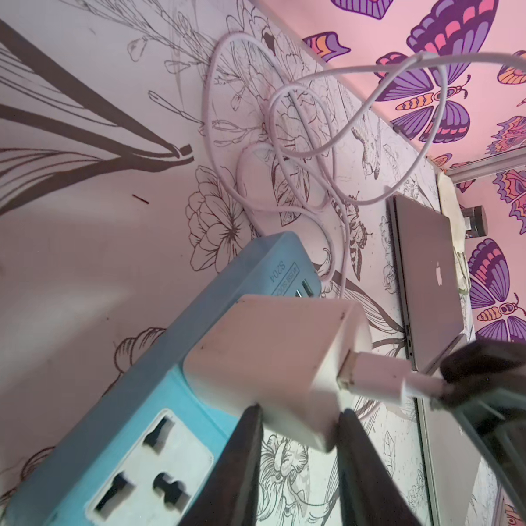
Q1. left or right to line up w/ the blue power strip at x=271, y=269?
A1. Left.

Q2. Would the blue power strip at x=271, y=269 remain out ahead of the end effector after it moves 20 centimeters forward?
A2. No.

